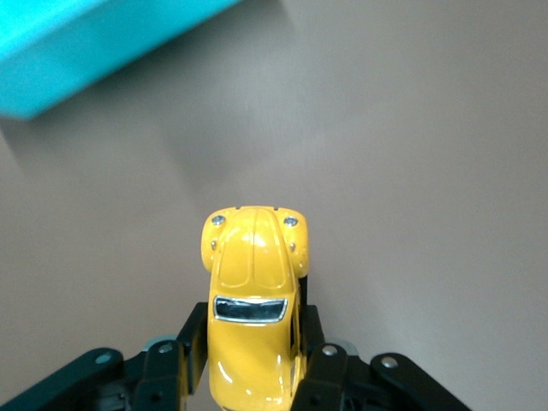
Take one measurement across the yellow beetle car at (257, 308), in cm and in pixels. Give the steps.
Physical span ≈ 3.8 cm
Opposite edges: (208, 308), (300, 308)
Apparent span = 300 - 208 = 92 px
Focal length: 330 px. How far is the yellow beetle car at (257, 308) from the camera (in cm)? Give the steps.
Distance = focal length × physical span / apparent span = 330 × 3.8 / 92 = 13.6 cm
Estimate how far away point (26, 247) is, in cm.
36.3
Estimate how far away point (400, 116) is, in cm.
33.0
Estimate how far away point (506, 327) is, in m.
0.33
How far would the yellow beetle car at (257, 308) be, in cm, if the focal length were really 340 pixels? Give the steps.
Distance = focal length × physical span / apparent span = 340 × 3.8 / 92 = 14.0 cm
